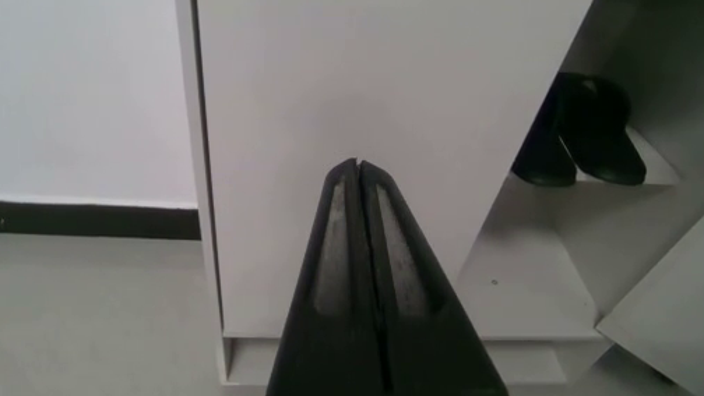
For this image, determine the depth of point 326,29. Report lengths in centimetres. 25.1
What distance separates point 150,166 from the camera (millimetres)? 633
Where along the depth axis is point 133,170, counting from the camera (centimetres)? 63.5
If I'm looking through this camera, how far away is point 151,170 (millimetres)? 638
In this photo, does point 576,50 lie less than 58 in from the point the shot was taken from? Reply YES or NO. YES
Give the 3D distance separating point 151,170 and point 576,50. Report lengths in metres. 0.587
